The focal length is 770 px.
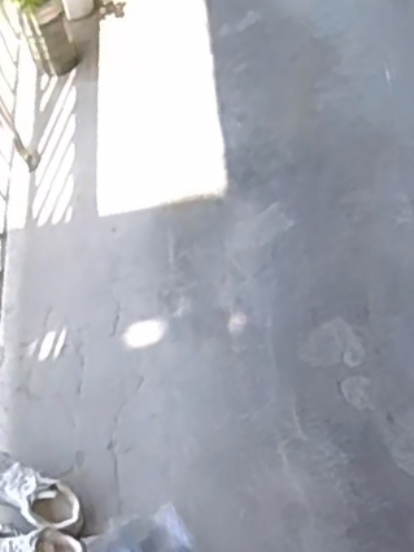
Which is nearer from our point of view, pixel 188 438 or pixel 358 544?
pixel 358 544

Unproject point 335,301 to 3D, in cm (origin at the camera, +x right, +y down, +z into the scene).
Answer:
(29.8, 6.6, 182.6)

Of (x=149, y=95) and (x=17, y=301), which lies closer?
(x=17, y=301)

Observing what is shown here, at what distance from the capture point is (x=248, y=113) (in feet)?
7.408

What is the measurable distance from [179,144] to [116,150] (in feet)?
0.577

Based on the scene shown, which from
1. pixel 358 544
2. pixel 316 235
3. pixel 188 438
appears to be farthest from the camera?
pixel 316 235

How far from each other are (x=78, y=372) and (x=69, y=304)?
0.199 metres

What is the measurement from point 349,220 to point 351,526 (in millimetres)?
787

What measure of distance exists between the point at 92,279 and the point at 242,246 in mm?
387

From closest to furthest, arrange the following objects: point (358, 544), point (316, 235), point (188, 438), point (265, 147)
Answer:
point (358, 544)
point (188, 438)
point (316, 235)
point (265, 147)

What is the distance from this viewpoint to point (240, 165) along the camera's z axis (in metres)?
2.140

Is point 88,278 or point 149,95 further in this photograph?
point 149,95

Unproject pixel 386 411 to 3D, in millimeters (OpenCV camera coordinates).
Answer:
(384, 292, 1647)

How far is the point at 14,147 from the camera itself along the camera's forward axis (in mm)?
2143

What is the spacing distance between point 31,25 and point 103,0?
14.04 inches

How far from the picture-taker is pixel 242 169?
6.987 ft

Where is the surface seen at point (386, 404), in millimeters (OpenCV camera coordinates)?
(385, 279, 1655)

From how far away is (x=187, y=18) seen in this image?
8.235 feet

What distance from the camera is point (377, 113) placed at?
2.181 meters

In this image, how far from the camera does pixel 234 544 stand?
1502 mm

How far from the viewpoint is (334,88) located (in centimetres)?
226.7

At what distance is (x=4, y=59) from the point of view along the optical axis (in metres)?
2.212

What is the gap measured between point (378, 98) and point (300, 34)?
0.355 meters
